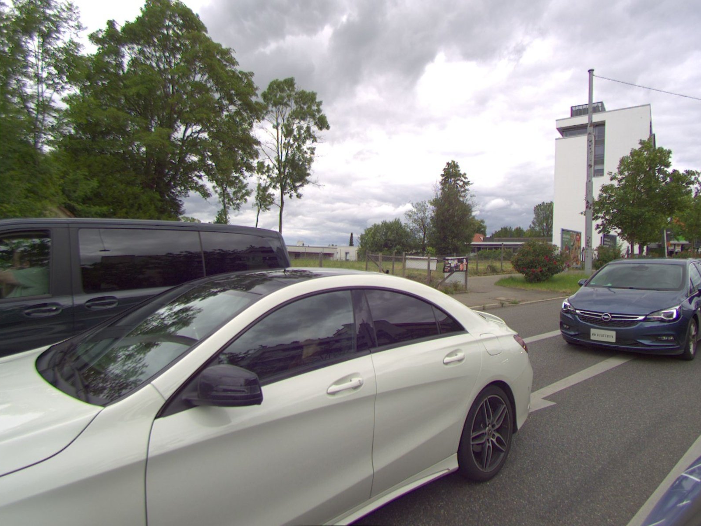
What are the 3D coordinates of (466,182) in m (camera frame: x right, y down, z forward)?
(18.11, -12.10, 67.94)

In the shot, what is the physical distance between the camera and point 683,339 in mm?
6126

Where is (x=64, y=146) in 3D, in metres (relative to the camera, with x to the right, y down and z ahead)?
(-14.98, -5.85, 22.50)

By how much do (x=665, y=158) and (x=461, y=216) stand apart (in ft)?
115

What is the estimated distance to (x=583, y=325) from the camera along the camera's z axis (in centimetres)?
669

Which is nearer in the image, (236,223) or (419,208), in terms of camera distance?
(236,223)

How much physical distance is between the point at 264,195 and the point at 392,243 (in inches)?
913

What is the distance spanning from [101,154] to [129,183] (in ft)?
6.06

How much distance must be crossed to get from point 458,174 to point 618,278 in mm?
58902

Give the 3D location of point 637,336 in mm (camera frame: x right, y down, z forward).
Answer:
(4050, 1000, 6193)

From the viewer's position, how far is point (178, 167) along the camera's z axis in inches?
1013

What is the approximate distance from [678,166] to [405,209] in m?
38.6

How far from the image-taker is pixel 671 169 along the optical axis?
27723 millimetres

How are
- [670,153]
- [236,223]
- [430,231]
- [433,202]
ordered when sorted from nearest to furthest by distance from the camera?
[236,223] → [670,153] → [430,231] → [433,202]

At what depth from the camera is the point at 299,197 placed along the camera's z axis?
3379 cm

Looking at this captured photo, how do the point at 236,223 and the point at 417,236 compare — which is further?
the point at 417,236

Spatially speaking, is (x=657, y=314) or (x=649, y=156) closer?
(x=657, y=314)

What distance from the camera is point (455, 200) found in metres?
66.4

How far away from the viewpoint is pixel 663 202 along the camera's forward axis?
1109 inches

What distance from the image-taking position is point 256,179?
41.3 metres

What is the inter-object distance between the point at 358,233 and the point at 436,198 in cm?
1428

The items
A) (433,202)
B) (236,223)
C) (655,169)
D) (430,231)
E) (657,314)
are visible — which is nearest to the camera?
(236,223)

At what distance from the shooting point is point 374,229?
190 ft
